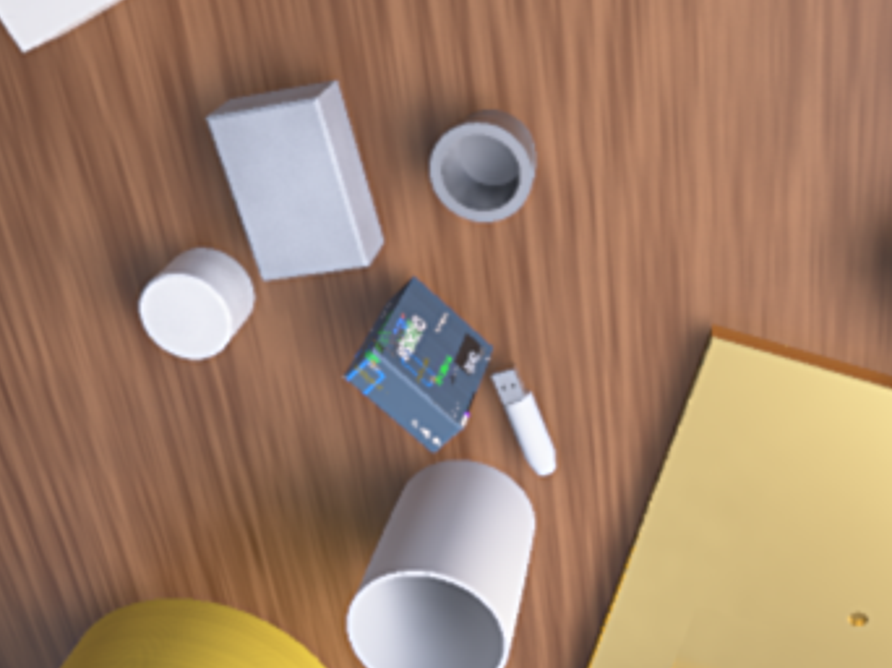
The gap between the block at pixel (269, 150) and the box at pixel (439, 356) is 1.5 cm.
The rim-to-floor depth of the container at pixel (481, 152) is 1.9 cm.
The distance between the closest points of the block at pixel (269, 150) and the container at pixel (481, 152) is 2.8 cm.
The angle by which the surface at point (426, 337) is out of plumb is 0°.
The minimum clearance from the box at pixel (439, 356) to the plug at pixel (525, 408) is 0.5 cm.
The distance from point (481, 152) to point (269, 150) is 6.5 cm.
